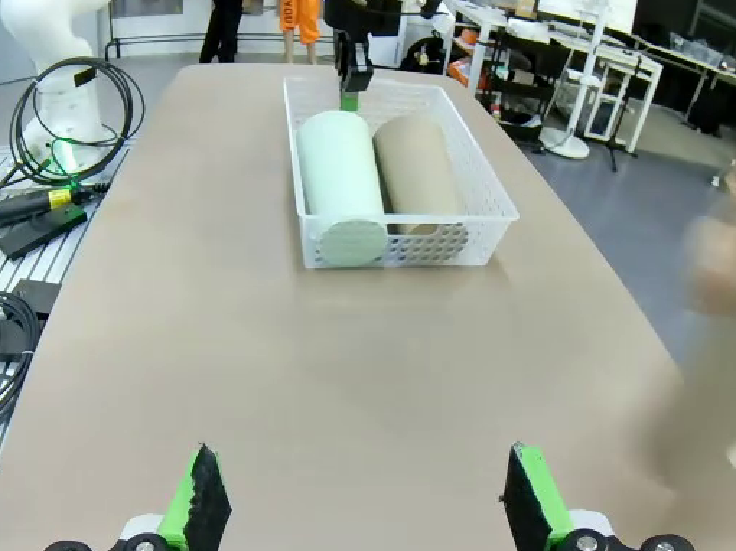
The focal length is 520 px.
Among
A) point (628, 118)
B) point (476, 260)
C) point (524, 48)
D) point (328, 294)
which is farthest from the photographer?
point (628, 118)

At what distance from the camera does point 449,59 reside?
3.408 metres

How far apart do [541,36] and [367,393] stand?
2888 millimetres

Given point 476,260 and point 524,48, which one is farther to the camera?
point 524,48

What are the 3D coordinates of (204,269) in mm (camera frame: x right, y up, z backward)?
(-158, 7, -488)

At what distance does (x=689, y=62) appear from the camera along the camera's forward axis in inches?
151.00

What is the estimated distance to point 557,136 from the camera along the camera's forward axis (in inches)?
122.08

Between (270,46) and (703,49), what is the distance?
384.2 cm

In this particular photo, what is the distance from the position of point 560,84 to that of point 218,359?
336.7cm

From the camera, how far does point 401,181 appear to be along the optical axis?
0.512m

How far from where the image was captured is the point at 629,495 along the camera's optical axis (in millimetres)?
338

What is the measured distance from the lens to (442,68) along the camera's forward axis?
3506 millimetres

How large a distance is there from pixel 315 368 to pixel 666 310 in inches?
79.10

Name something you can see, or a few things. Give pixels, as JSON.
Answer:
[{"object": "basket", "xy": [475, 212]}]

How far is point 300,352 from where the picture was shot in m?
0.418

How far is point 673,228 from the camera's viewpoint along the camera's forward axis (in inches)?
99.82

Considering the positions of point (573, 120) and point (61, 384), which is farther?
point (573, 120)

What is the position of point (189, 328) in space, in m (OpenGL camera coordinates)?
(-0.151, -0.044, -0.424)
